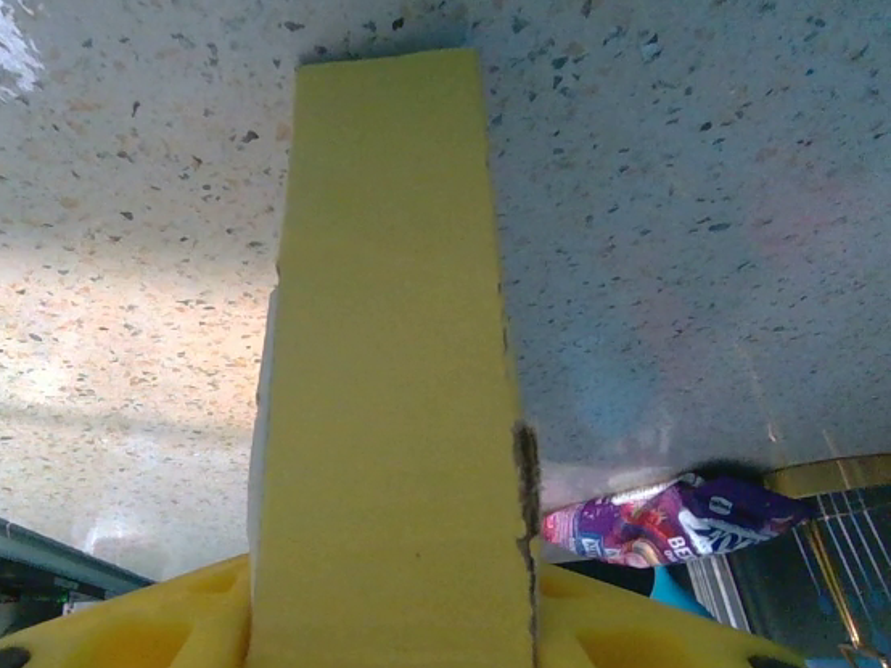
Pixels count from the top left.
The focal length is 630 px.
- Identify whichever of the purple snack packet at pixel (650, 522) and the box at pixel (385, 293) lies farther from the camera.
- The purple snack packet is further away.
